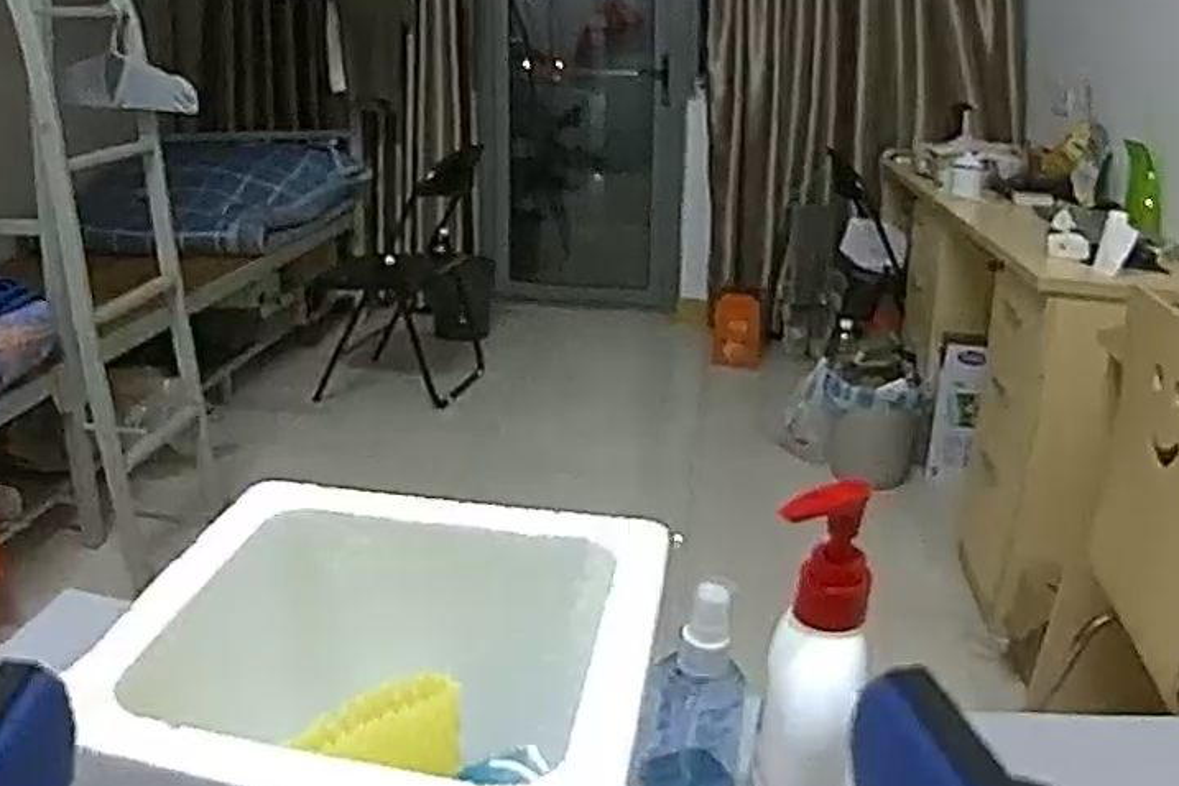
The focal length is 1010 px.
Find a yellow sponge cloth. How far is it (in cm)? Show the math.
Pixel: (408, 722)
Opposite edges: (311, 724), (459, 724)
Size in the image = 459 - 311 = 148 px
Real size ≈ 4.5 cm
Distance = focal length × real size / size in the image = 1010 × 4.5 / 148 = 30.7 cm
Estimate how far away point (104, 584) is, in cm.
202.5
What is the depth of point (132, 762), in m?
0.26
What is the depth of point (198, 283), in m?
2.77
